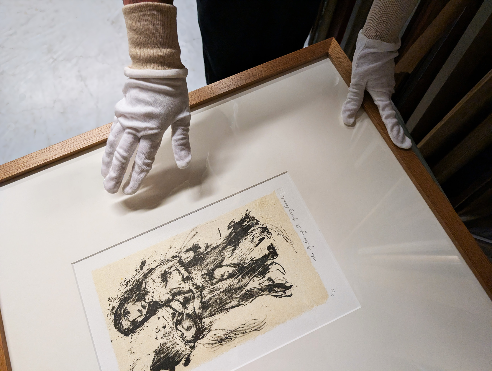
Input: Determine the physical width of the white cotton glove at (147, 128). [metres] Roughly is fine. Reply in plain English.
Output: The white cotton glove at (147, 128) has a width of 0.12 m.
